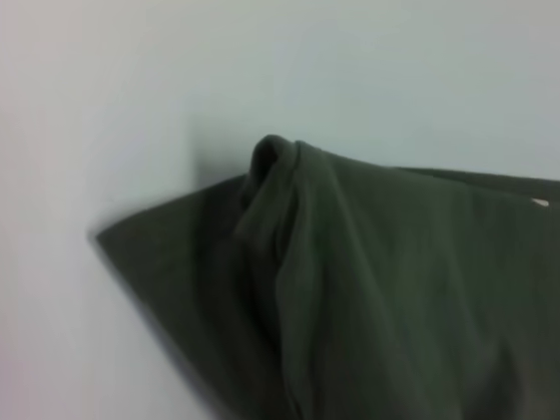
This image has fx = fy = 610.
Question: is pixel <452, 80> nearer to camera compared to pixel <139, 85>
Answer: No.

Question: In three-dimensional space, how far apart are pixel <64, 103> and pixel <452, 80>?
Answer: 20.0 cm.

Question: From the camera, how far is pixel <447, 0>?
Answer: 34.1 cm.

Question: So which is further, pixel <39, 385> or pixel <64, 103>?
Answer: Pixel <64, 103>.

